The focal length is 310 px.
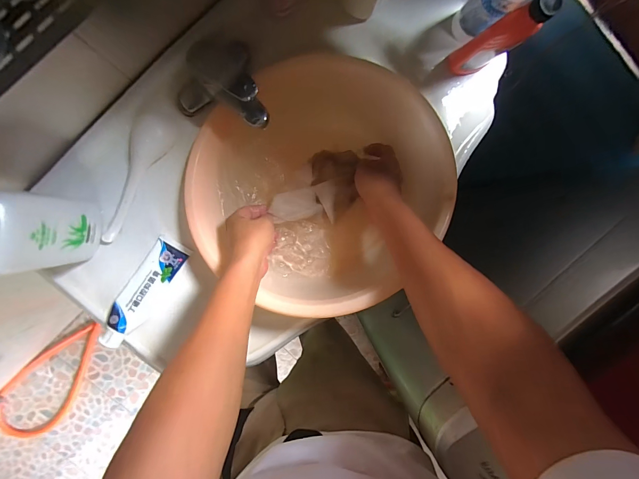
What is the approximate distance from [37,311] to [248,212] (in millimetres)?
1008

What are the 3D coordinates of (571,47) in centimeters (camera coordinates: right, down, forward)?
(38.1, -29.1, 46.6)

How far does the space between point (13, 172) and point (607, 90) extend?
0.84 metres

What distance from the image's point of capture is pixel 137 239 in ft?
1.53

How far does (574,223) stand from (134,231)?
765 mm

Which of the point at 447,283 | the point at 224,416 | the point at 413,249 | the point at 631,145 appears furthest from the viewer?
the point at 631,145

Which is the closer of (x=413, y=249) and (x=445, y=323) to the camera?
(x=445, y=323)

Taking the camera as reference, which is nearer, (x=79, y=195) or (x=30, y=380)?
(x=79, y=195)

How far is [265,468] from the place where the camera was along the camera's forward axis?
31.3cm

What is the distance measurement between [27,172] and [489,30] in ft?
2.13

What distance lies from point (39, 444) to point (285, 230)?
1551 mm

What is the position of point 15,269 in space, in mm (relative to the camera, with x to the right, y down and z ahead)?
(-327, 32, 332)

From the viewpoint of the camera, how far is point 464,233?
710mm

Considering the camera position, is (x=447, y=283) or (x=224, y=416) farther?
(x=447, y=283)

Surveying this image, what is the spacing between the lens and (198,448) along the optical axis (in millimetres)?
240

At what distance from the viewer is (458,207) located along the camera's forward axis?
2.345ft

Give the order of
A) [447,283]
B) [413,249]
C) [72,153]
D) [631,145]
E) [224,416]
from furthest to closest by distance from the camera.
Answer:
[631,145] → [72,153] → [413,249] → [447,283] → [224,416]

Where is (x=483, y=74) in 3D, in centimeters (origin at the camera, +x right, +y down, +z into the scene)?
(28.6, -28.8, 53.8)

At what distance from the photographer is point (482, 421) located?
0.25m

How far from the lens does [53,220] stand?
35.9 cm

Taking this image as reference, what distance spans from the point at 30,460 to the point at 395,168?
1.81m

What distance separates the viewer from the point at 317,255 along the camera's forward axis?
0.52m

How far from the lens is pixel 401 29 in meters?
0.49
